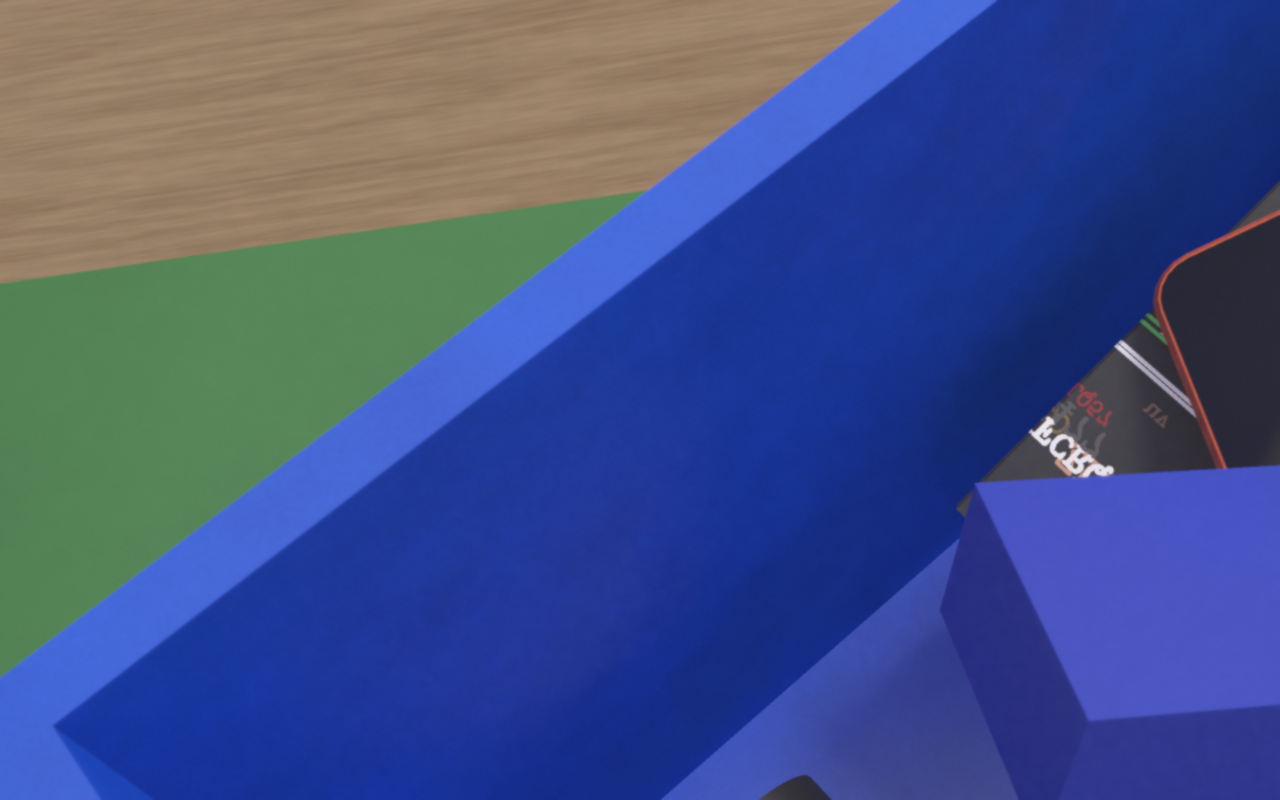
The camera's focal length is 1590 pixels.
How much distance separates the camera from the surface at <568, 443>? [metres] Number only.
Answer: 0.256
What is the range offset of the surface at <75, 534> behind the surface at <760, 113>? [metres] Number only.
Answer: 0.234
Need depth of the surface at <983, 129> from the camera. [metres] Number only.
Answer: 0.282
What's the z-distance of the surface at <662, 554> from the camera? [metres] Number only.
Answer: 0.311
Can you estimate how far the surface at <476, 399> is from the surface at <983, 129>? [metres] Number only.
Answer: 0.111
